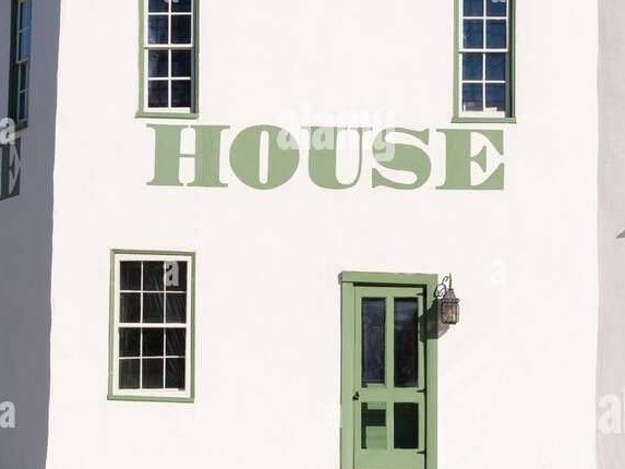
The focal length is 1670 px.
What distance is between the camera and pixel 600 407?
21.0 meters

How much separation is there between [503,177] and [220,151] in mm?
3561

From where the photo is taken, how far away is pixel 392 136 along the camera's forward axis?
2094cm

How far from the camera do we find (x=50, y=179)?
67.9ft

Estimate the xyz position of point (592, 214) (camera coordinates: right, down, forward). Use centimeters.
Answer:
(357, -26, 2122)

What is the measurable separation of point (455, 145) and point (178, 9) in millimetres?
3908

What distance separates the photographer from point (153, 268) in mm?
20787

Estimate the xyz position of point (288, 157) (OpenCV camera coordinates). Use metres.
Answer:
(-0.30, -0.96, 20.86)

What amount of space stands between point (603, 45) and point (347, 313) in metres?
4.80

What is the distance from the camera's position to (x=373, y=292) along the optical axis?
68.4ft

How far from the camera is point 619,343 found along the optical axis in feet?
68.5

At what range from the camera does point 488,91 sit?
21237 mm

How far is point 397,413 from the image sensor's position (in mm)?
20738

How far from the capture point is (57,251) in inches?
809

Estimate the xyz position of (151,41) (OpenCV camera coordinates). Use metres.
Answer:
(-2.04, -2.44, 21.11)
